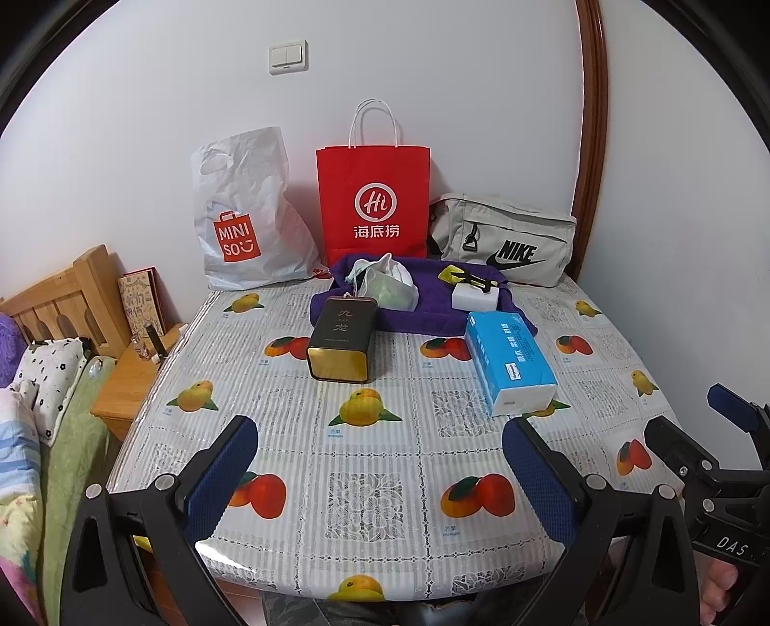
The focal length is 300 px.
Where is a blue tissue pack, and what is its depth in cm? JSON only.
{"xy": [510, 366], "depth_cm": 34.4}
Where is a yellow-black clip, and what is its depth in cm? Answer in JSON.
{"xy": [467, 277], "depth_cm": 50.9}
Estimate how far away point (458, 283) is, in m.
0.530
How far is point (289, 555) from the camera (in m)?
0.220
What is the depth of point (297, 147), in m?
0.571
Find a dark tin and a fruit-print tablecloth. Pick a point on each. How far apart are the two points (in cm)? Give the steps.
Dark tin: at (343, 340), depth ≈ 37.6 cm
Fruit-print tablecloth: at (385, 434), depth ≈ 33.9 cm
Offset in the image plane ≈ 12.3 cm
Depth offset = 37.6 − 33.9 = 3.7 cm
Distance = √(offset in the image plane² + depth offset²) = √(12.3² + 3.7²) = 12.8 cm
